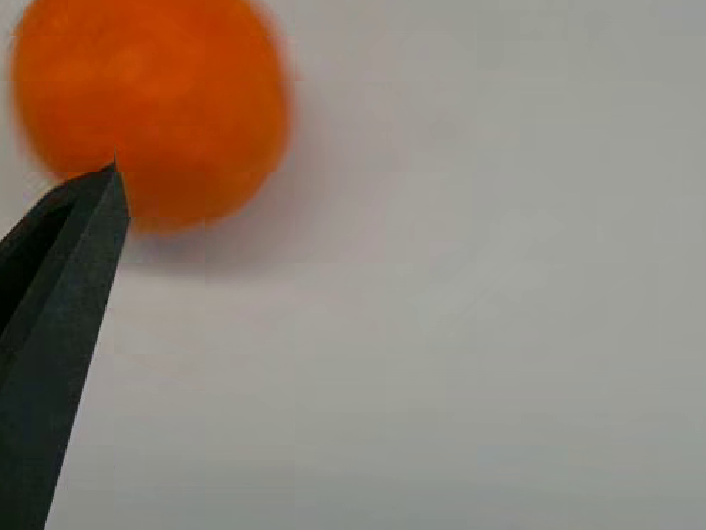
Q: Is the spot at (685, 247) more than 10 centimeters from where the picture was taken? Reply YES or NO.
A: YES
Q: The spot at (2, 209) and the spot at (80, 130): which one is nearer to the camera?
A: the spot at (80, 130)
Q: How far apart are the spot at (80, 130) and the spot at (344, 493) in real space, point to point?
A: about 13.1 centimeters
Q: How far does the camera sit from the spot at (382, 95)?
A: about 30.2 centimeters
